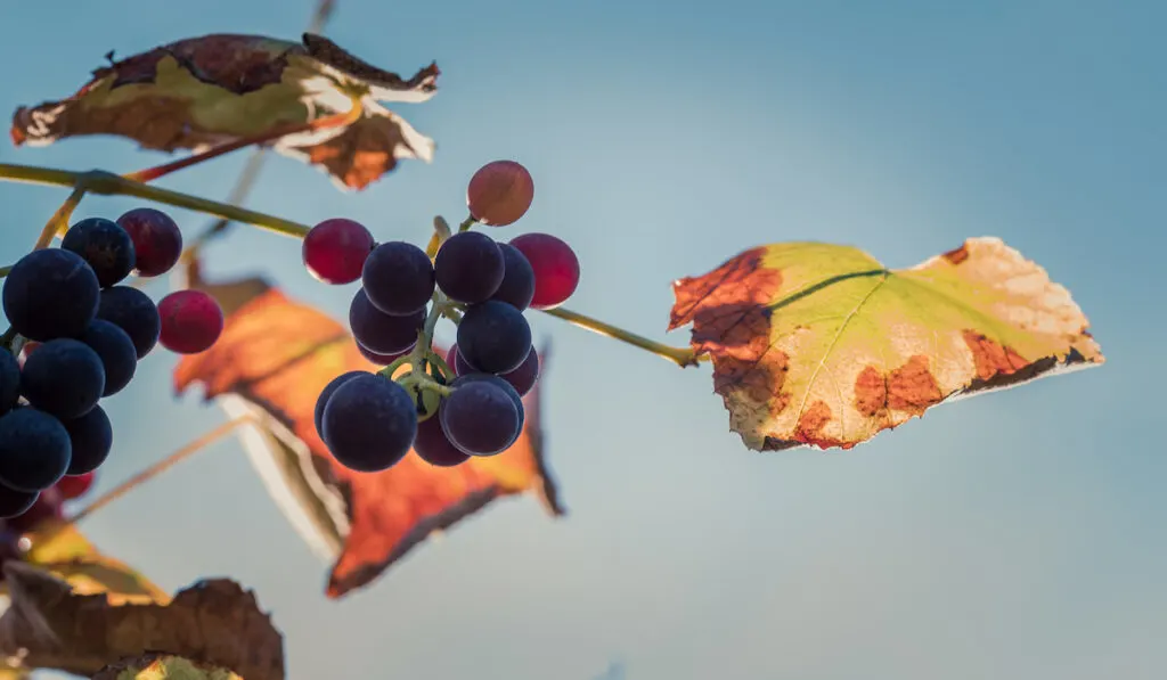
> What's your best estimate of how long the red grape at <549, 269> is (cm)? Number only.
1.2
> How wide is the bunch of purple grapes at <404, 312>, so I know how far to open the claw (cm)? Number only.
5.2
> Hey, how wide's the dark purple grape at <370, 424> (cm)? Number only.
1.4
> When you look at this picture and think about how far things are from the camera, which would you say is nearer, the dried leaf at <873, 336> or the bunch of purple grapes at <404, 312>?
bunch of purple grapes
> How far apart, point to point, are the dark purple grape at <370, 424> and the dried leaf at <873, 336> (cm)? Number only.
10.2
